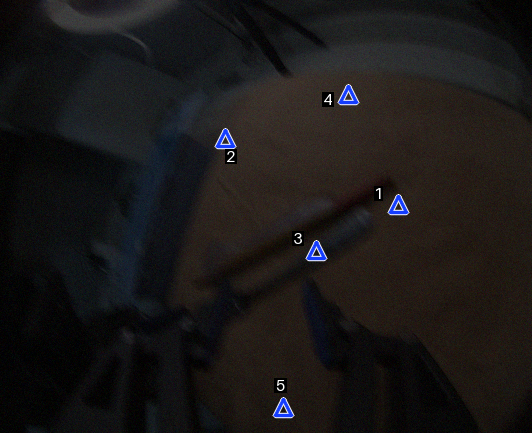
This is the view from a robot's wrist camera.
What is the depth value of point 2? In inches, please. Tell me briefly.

9.5 inches.

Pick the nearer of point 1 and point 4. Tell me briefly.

That would be point 1.

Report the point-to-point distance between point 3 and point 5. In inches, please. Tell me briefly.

That's roughly 5.5 inches.

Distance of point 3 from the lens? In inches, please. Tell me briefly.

Depth: 5.8 inches.

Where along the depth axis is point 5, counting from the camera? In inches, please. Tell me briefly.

Approximately 5.0 inches.

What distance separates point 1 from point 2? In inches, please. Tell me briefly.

About 8.4 inches, straight-line.

